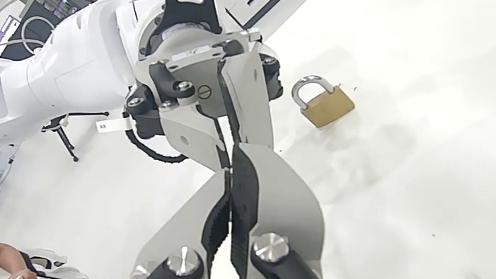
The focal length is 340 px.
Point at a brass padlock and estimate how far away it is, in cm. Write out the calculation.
Pixel: (332, 103)
Endpoints: (301, 111), (339, 85)
Apparent size = √((339 - 301)² + (111 - 85)²) = 46 px
Actual size ≈ 4.4 cm
Distance = focal length · actual size / apparent size = 340 · 4.4 / 46 = 32.5 cm
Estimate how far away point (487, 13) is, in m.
0.276
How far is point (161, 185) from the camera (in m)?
2.338
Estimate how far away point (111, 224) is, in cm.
260.8
